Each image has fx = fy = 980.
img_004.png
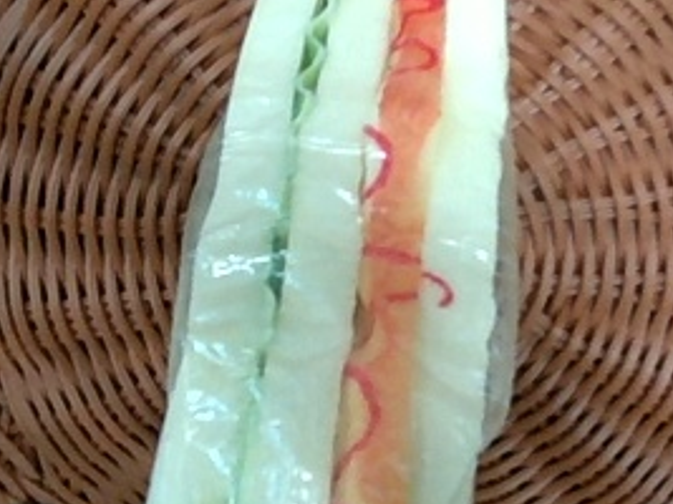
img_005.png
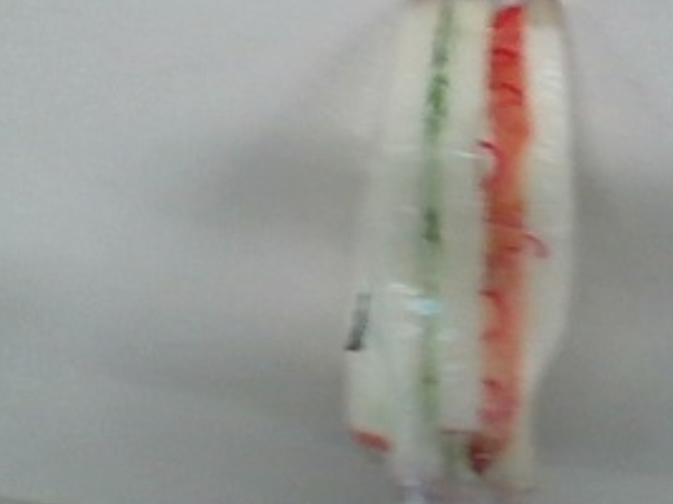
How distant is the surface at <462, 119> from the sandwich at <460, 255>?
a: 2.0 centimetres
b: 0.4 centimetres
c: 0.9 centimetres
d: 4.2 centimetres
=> d
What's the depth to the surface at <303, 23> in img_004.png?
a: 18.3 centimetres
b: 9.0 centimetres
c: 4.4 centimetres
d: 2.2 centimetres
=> a
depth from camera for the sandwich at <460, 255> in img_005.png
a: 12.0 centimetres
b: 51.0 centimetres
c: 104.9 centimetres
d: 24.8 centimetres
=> d
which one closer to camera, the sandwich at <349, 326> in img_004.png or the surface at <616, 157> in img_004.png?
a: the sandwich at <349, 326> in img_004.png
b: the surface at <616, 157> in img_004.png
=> a
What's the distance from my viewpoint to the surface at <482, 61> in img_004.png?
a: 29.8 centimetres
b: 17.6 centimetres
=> b
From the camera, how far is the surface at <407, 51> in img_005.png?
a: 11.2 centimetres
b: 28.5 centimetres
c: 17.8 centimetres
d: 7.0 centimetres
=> b
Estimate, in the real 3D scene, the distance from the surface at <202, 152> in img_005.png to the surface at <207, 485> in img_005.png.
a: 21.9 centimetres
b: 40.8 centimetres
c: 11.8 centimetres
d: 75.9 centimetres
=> c
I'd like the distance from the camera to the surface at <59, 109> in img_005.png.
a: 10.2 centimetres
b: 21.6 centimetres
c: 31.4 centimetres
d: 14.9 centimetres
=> c
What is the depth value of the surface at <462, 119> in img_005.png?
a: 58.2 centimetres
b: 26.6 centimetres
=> b
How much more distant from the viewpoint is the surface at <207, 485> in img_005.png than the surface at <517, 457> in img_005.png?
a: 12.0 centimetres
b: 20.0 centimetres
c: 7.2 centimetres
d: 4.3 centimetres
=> a
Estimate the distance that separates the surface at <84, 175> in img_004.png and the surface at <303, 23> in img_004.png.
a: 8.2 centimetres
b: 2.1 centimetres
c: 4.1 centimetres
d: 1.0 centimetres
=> a
